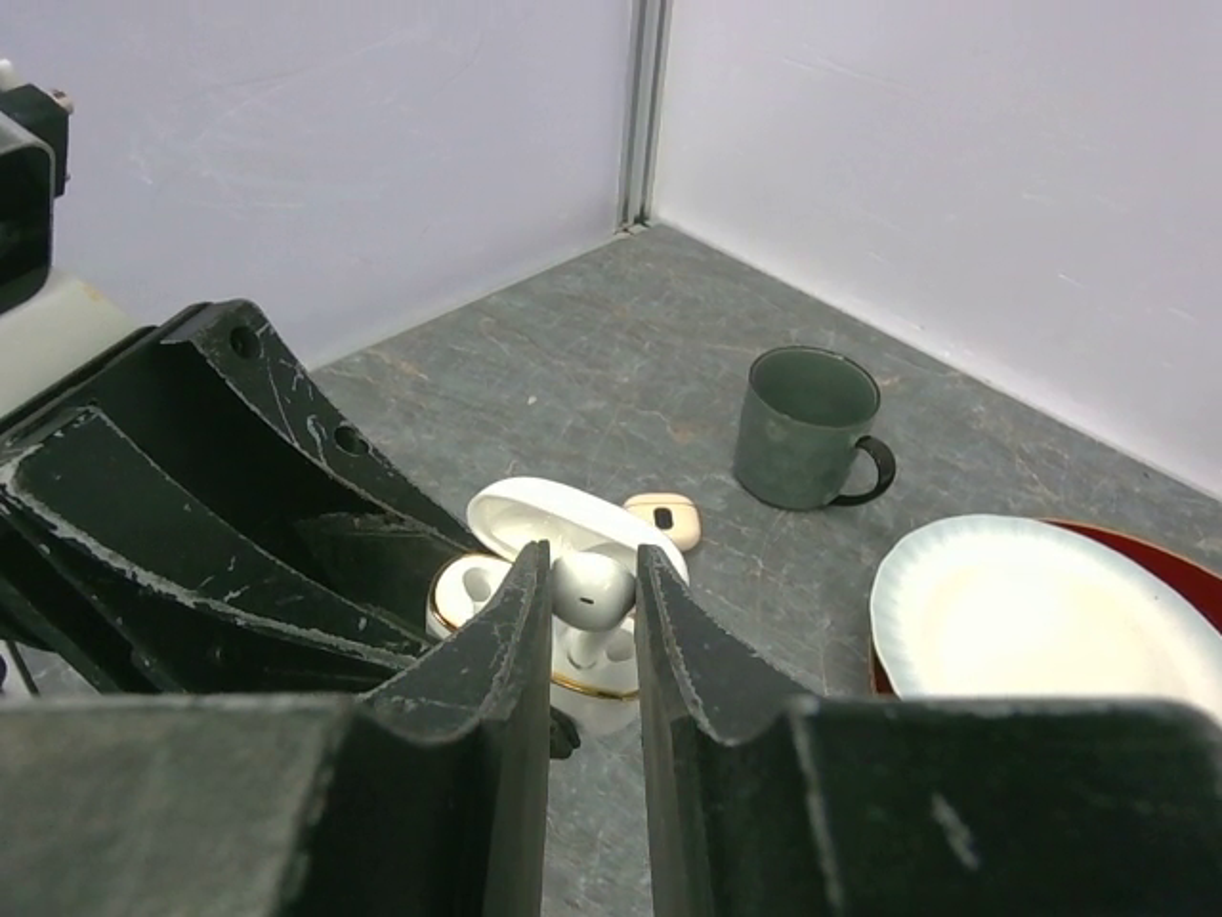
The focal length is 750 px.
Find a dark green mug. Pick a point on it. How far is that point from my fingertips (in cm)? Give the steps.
Where the fingertips would meet: at (597, 564), depth ~ 14.9 cm
Dark green mug: at (812, 402), depth ~ 55.1 cm
Forward = object depth - fingertip depth = 55.1 - 14.9 = 40.2 cm
Right of the fingertips ~ 15.3 cm
Down from the fingertips ~ -6.3 cm
Total distance = sqrt(forward**2 + right**2 + down**2) = sqrt(40.2**2 + 15.3**2 + (-6.3)**2) = 43.5 cm
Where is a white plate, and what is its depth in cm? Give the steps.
Pixel: (990, 606)
Edge pixels: (871, 601), (1208, 623)
Span in the image = sqrt((1208 - 871)**2 + (623 - 601)**2) = 338 px
True span ~ 19.9 cm
Distance from the camera = focal length * true span / span in the image = 750 * 19.9 / 338 = 44.2 cm
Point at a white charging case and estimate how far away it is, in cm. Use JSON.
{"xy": [520, 511], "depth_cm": 16.7}
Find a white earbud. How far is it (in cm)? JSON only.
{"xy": [592, 583], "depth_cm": 14.2}
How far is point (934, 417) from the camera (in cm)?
63.6
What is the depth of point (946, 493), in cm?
56.8
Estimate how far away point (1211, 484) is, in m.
0.609
